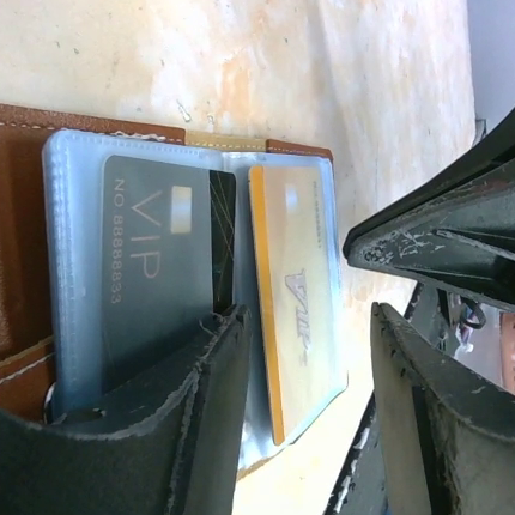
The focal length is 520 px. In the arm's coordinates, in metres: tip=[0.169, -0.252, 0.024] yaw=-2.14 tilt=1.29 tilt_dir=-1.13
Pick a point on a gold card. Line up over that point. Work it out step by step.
Gold card: pixel (294, 304)
Going straight down, the gripper lands at: (270, 311)
Gap right in the picture ~ 0.017 m
Gap up in the picture ~ 0.001 m
Picture right, in the arm's axes = (cos(yaw), sin(yaw)) = (cos(-2.14), sin(-2.14)) = (-0.539, -0.842)
Picture up, in the arm's axes = (-sin(yaw), cos(yaw)) = (0.842, -0.539)
Move = gap right * picture right + gap up * picture up = 0.017 * (-0.539, -0.842) + 0.001 * (0.842, -0.539) = (-0.008, -0.015) m
Target = tip + move = (0.169, -0.252) + (-0.008, -0.015) = (0.161, -0.267) m
Length of the move = sqrt((-0.008)**2 + (-0.015)**2) = 0.017 m
Lined up to begin with (within 0.02 m)? 0.017 < 0.02, so yes
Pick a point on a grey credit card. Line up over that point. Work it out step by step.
Grey credit card: pixel (156, 270)
Going straight down, the gripper lands at: (270, 311)
Gap right in the picture ~ -0.051 m
Gap up in the picture ~ 0.010 m
Picture right, in the arm's axes = (cos(yaw), sin(yaw)) = (cos(-2.14), sin(-2.14)) = (-0.539, -0.842)
Picture up, in the arm's axes = (-sin(yaw), cos(yaw)) = (0.842, -0.539)
Move = gap right * picture right + gap up * picture up = -0.051 * (-0.539, -0.842) + 0.010 * (0.842, -0.539) = (0.036, 0.038) m
Target = tip + move = (0.169, -0.252) + (0.036, 0.038) = (0.205, -0.214) m
Length of the move = sqrt(0.036**2 + 0.038**2) = 0.052 m
Lined up to begin with (within 0.02 m)? 0.052 >= 0.02, so no
